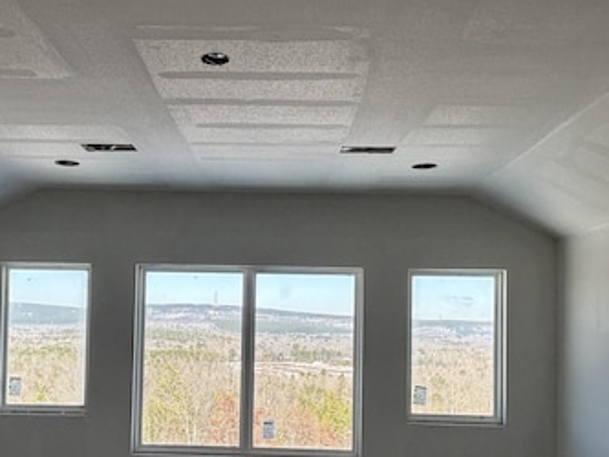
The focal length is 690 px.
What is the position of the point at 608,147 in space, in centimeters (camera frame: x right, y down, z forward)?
(150, -39, 363)

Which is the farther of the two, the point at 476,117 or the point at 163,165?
the point at 163,165

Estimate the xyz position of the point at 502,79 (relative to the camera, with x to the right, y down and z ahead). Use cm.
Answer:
(79, -59, 294)

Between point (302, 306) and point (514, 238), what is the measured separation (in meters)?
1.71

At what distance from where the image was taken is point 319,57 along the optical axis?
2.71 m

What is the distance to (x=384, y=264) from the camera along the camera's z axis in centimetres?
541

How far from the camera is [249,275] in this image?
5438mm

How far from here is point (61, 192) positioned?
5.35 meters

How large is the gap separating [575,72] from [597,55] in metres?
0.17

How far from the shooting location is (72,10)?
227 cm

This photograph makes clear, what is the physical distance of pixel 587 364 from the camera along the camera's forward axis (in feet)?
15.9

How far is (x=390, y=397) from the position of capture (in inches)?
206

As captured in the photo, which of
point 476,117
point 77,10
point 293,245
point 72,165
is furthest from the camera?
point 293,245

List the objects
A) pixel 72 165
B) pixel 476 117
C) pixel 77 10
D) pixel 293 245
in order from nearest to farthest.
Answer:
pixel 77 10, pixel 476 117, pixel 72 165, pixel 293 245

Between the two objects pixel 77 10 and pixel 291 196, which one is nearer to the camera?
pixel 77 10

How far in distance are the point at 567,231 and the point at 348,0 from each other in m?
3.52

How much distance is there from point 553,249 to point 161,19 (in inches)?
159

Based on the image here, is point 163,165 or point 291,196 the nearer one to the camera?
point 163,165

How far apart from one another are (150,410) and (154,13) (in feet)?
12.1

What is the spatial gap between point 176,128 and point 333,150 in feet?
3.17

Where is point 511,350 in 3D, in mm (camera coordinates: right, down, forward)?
(1574, 943, 5336)

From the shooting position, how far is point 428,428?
17.1 ft

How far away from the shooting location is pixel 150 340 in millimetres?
5328
